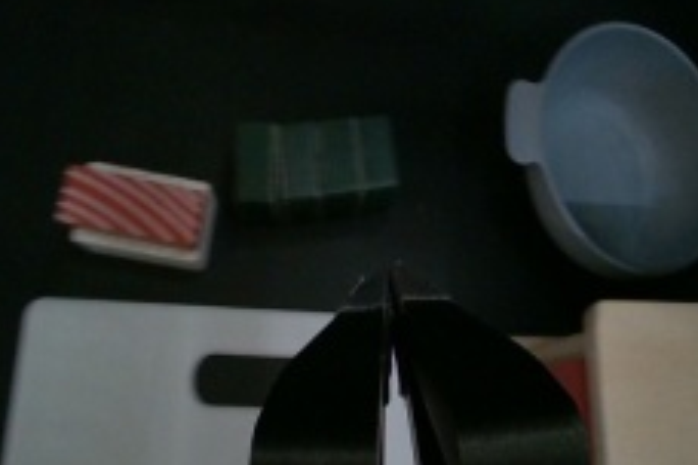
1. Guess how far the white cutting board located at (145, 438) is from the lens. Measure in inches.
10.9 in.
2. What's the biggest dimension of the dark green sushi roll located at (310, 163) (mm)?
96 mm.
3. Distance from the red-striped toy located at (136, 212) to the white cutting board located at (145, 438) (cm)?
9.9 cm.
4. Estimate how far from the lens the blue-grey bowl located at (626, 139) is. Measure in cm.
33.9 cm.
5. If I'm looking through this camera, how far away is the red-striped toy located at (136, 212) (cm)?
28.1 cm.
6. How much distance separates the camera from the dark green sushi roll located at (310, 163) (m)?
0.289 m.
